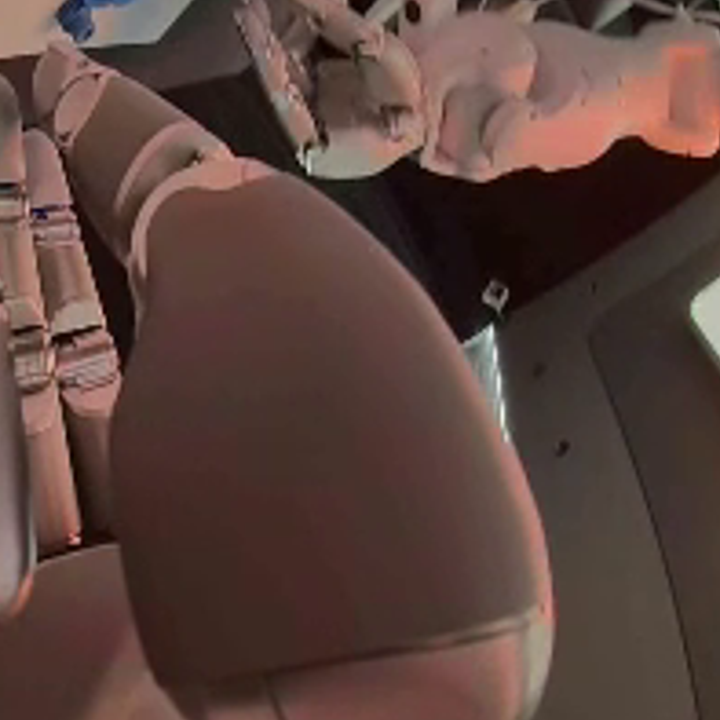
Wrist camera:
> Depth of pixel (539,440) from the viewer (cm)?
Roughly 243.0 cm.
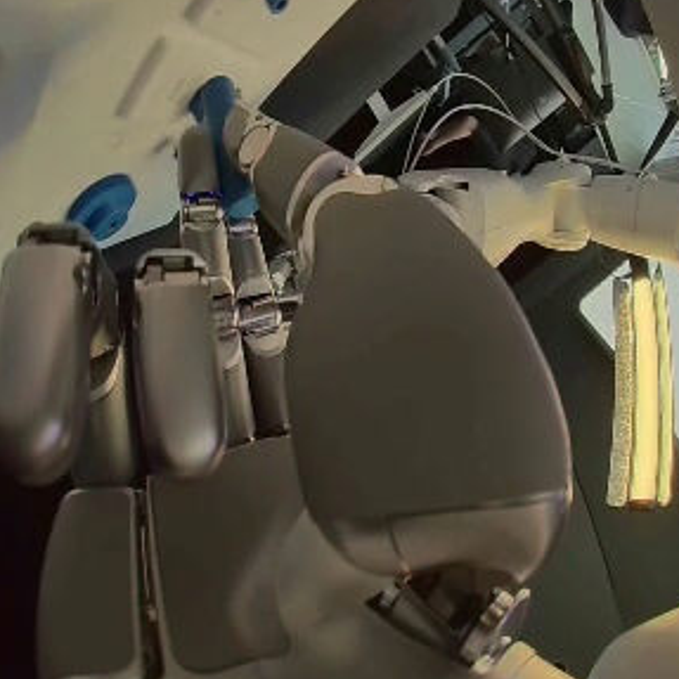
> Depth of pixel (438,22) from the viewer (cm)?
Roughly 45.0 cm.
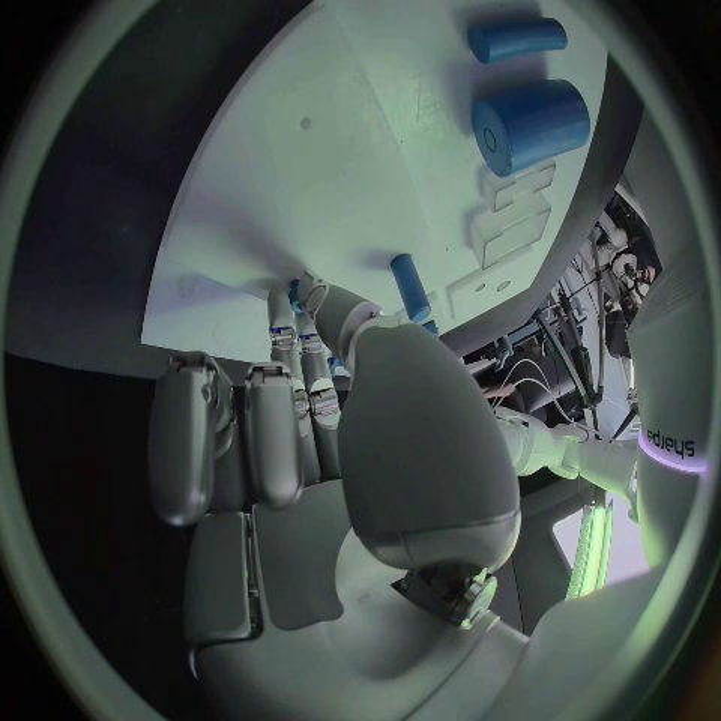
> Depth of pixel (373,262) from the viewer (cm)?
Roughly 13.2 cm.
